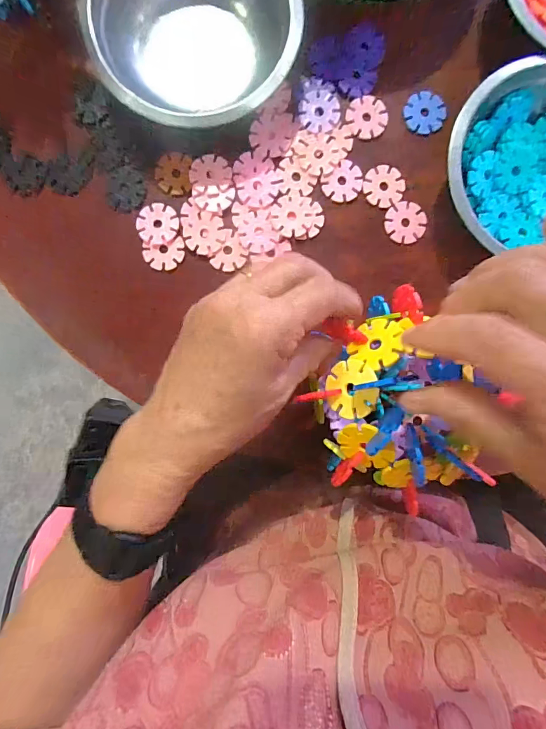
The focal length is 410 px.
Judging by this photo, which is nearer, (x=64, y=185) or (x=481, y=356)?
(x=481, y=356)

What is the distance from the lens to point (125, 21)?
28.0 centimetres

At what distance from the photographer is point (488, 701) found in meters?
0.168

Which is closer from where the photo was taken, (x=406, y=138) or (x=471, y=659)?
(x=471, y=659)

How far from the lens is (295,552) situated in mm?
258

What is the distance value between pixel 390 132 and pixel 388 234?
0.079m

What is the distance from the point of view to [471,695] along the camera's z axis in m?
0.170

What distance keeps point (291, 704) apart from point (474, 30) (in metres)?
0.444

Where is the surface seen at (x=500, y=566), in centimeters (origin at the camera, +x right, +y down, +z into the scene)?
(13.2, 11.7, 23.6)

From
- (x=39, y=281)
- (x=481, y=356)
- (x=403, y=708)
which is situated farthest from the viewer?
(x=39, y=281)

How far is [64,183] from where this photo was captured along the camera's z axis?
31.1 cm

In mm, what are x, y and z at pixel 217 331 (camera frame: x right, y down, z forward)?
(-25, -15, 188)

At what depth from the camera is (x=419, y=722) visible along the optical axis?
0.164 m

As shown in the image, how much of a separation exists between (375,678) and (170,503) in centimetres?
12.3

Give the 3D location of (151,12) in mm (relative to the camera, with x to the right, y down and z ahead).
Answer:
(-86, -248, 287)

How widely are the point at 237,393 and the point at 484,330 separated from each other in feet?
0.343

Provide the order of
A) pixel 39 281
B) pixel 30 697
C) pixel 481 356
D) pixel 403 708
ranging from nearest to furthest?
pixel 481 356
pixel 403 708
pixel 30 697
pixel 39 281

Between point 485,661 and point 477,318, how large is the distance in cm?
15.5

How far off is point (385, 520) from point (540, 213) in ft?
0.833

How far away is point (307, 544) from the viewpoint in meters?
0.260

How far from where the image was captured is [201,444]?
191 millimetres

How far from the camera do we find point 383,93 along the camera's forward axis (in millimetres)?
315
